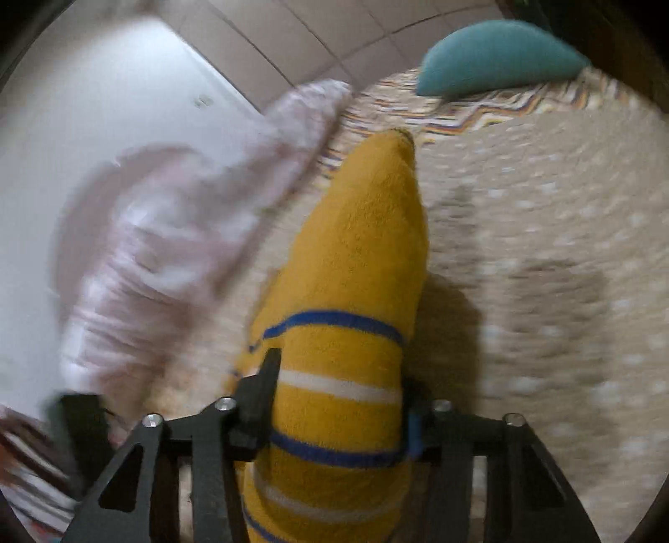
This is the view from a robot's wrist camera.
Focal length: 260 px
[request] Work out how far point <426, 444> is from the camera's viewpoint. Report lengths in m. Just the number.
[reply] 0.065
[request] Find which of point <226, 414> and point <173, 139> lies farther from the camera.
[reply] point <173, 139>
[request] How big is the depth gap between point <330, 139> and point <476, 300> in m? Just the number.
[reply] 0.545
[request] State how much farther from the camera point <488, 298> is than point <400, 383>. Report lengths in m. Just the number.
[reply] 0.067
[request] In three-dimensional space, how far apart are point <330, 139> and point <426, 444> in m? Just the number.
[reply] 0.828
